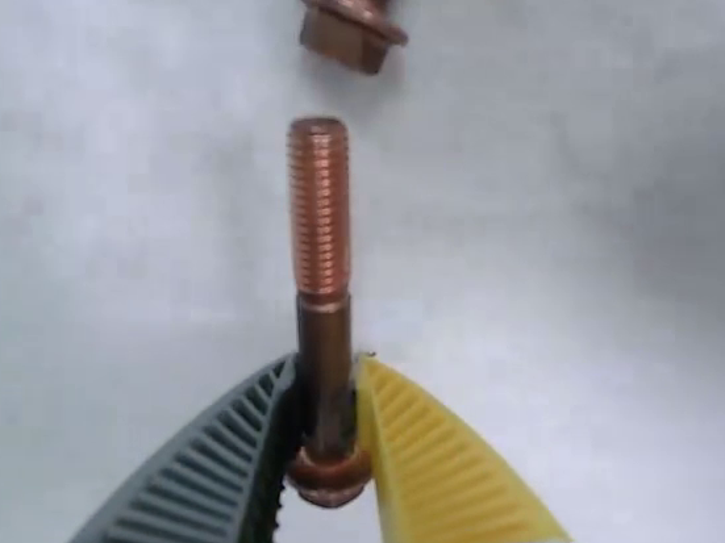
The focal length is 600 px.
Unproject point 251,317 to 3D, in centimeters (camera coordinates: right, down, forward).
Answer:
(-2.5, 1.0, 13.3)

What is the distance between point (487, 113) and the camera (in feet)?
0.377

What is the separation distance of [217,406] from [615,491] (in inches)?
4.37

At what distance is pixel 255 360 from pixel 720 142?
0.107 meters

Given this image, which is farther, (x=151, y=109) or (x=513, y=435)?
(x=513, y=435)

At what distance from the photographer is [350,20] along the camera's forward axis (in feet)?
0.313

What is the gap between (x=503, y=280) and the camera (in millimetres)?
131

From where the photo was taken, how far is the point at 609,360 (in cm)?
14.1

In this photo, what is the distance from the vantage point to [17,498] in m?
0.156

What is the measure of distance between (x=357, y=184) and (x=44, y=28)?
2.48 inches

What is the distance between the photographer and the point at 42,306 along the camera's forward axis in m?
0.131

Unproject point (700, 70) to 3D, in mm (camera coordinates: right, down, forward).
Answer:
(63, -37, 113)

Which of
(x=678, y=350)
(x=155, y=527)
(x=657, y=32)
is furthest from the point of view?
(x=678, y=350)

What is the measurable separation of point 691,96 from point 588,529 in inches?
4.55

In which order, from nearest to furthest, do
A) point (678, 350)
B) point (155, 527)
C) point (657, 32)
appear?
point (155, 527) → point (657, 32) → point (678, 350)

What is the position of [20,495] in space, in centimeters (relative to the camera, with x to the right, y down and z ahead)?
(-9.0, 5.9, 15.5)

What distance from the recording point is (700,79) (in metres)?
0.114

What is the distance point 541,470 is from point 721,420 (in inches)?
1.78

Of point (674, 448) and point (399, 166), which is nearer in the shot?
point (399, 166)

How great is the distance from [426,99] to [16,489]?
14.2 centimetres

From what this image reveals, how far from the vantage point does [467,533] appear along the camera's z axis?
0.277 feet

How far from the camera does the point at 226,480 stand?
3.61 inches
